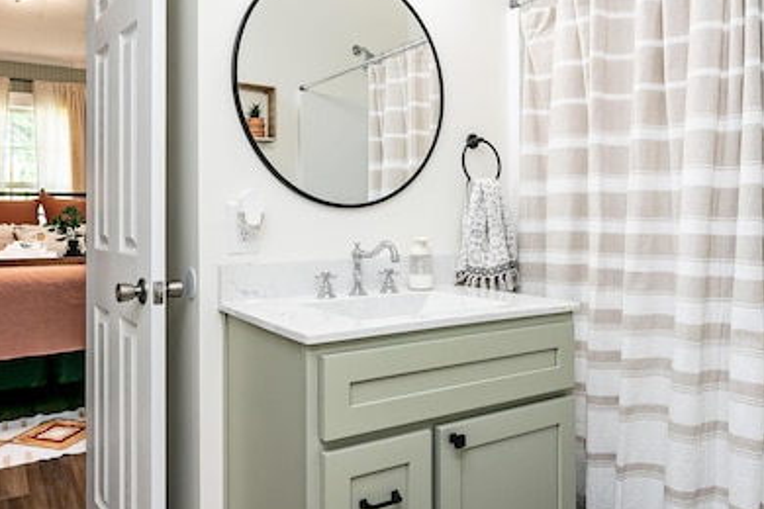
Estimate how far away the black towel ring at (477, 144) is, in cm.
210.4
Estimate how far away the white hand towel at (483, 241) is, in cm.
200.2
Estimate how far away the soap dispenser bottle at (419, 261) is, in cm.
187.9
